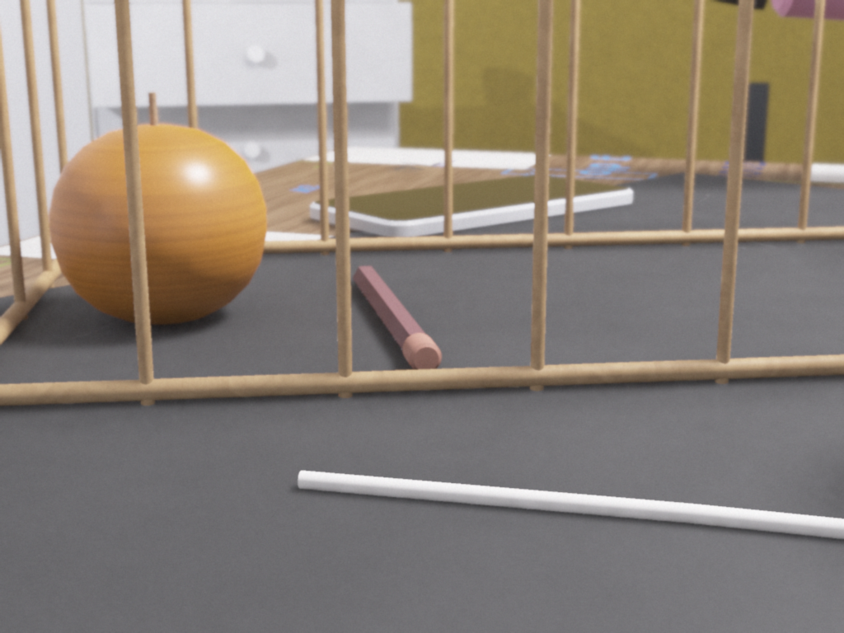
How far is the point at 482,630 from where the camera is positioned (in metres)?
0.19

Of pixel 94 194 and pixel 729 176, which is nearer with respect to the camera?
pixel 729 176

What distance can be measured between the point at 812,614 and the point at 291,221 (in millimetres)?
398

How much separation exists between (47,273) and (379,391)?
171 millimetres

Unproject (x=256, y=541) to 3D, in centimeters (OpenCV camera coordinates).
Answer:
(-3.1, 4.3, 22.3)

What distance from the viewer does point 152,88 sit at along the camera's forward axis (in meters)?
1.89

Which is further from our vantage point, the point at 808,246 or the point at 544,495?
the point at 808,246

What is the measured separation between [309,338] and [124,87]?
10.7cm

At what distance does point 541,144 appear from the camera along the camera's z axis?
293 millimetres

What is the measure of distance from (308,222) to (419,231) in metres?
0.07

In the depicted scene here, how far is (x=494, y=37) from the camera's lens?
323.7cm

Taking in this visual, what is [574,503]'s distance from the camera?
23.3cm

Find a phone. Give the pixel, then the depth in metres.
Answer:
(469, 206), 0.544 metres

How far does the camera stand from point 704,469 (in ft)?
0.84

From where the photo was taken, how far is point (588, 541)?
223mm

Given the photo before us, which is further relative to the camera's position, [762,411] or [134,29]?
[134,29]

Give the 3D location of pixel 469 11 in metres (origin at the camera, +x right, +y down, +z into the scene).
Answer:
(0.129, -0.829, 3.203)

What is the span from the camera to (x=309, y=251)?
18.81 inches
